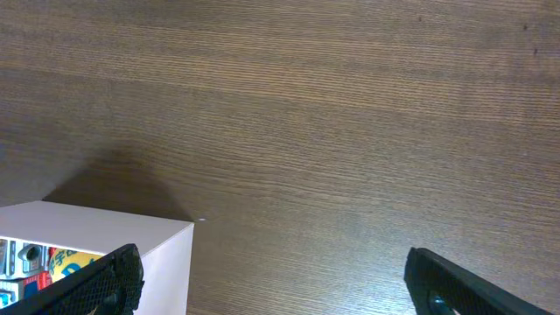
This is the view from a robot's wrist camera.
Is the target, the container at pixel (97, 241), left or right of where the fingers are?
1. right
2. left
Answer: 2
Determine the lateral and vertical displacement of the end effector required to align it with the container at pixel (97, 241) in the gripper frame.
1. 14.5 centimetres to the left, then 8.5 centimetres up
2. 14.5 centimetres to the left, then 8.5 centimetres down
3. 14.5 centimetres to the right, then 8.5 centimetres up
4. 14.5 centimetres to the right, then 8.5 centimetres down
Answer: 2
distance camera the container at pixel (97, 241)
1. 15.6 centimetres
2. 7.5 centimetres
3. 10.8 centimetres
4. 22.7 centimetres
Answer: 4
